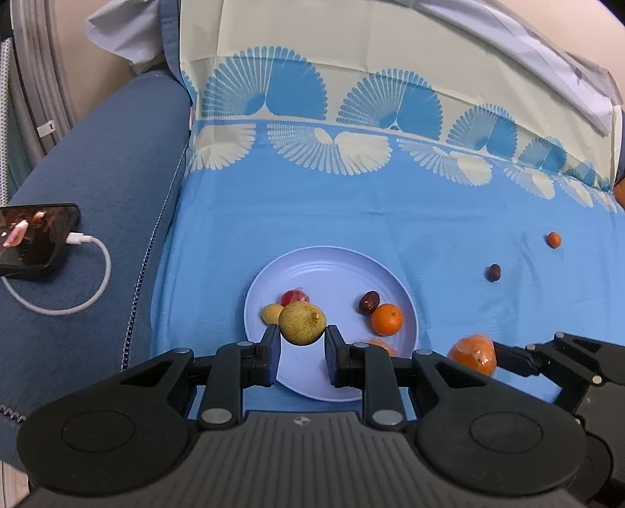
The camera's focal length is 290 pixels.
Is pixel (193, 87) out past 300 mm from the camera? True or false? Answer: true
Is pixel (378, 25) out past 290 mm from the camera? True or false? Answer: true
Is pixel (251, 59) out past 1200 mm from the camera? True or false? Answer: false
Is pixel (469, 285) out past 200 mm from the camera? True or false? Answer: true
